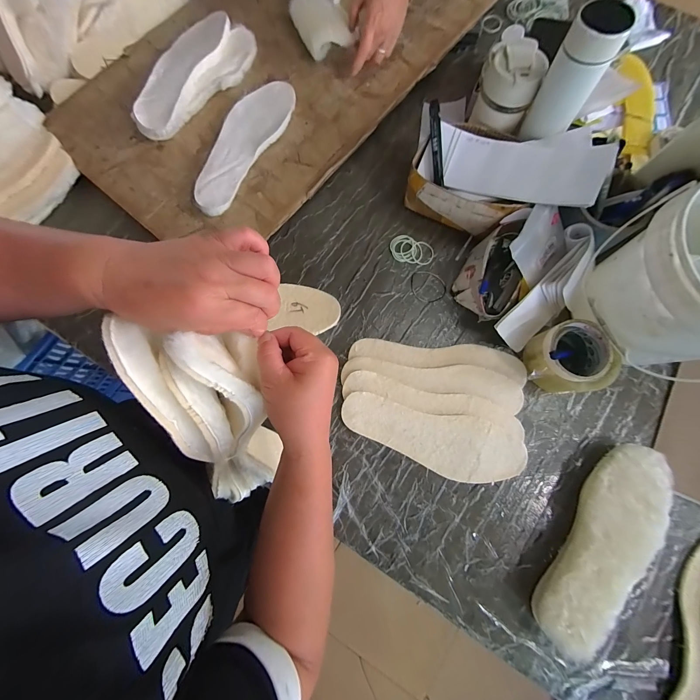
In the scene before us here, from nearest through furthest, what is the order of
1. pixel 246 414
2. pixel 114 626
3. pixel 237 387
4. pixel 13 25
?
pixel 114 626 < pixel 237 387 < pixel 246 414 < pixel 13 25

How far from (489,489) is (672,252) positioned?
0.37m

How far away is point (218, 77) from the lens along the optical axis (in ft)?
1.85

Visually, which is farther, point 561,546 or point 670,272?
point 561,546

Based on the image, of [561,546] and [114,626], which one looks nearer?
[114,626]

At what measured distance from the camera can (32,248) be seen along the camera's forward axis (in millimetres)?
232

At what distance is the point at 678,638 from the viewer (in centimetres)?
38.7

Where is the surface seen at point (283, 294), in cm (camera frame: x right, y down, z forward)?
(-10.9, -9.1, 49.8)

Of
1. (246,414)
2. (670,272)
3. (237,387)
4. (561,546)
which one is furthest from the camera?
(561,546)

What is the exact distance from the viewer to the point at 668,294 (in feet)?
1.09

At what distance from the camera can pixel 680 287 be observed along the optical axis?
12.55 inches

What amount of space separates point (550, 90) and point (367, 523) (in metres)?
0.66

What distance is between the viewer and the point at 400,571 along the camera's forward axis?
1.391ft

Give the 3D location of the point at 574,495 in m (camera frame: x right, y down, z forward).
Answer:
(0.330, 0.214, 0.442)

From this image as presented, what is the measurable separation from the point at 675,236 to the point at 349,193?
462 mm

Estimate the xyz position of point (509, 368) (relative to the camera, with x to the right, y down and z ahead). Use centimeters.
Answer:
(25.1, 2.9, 47.6)

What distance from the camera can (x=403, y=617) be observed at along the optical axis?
1.11m

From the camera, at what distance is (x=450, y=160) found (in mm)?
489

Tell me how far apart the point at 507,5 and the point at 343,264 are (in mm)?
673

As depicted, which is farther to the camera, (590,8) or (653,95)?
(653,95)

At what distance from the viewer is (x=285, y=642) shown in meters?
0.25

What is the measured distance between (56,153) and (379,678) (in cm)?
164.6

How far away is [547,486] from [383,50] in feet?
2.55
